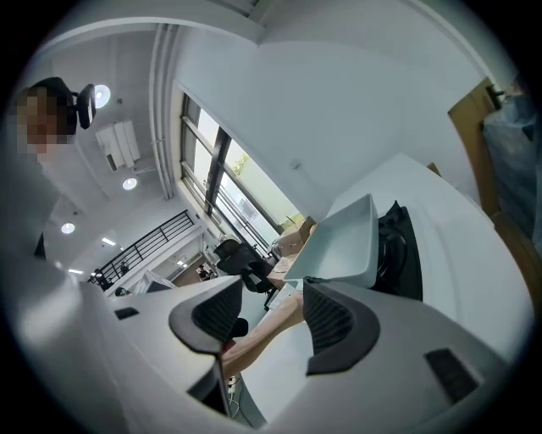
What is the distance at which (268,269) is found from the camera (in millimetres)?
1525

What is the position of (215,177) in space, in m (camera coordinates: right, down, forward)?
(-1.331, -0.882, 2.869)

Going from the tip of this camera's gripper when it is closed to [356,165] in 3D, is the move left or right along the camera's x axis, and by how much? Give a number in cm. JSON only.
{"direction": "right", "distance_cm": 73.4}

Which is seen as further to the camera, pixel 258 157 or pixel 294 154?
pixel 258 157

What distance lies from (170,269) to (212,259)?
2.593m

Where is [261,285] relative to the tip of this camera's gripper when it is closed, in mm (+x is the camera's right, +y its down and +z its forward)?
(-115, 828, 1362)

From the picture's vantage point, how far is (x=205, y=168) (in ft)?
10.212

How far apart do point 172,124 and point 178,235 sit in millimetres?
4167

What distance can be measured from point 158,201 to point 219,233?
357.0 cm

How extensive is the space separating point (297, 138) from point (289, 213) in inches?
48.43

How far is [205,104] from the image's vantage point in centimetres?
154.6

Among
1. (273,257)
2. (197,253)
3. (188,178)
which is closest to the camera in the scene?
(273,257)

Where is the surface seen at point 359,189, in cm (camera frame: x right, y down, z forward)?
(59.9, -16.9, 75.9)

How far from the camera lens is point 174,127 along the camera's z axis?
2716 mm

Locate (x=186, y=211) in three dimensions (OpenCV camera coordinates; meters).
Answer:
(-3.948, -0.133, 5.372)

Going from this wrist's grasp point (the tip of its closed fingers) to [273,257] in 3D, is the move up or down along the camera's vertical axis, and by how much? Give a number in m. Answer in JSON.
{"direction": "down", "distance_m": 0.575}

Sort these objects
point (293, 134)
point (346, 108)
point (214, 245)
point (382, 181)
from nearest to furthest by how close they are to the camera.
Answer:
point (382, 181) < point (346, 108) < point (293, 134) < point (214, 245)

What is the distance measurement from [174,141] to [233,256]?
4.112 m

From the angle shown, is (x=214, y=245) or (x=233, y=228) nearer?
(x=233, y=228)

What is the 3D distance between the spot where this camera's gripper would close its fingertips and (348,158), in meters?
1.199

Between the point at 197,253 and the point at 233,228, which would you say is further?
the point at 197,253

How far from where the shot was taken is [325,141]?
0.986 meters

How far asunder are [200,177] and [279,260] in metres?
3.505

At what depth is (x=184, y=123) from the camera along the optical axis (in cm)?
270.6

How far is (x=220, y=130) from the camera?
1965 mm

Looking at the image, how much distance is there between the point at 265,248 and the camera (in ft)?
10.476

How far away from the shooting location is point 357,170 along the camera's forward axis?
37.47 inches
